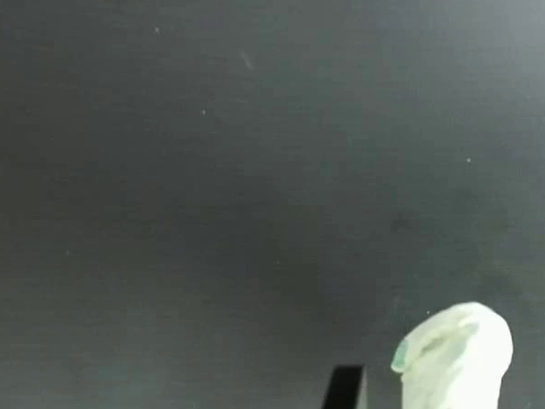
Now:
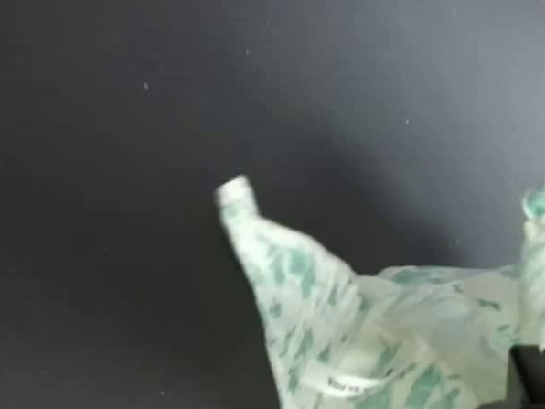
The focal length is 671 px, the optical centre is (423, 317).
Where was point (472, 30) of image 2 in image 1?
out of view
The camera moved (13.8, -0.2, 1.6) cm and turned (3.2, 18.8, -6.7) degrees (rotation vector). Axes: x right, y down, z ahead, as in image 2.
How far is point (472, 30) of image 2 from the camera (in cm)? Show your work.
In image 1: out of view, so can't triangulate
Estimated depth ≈ 34.4 cm
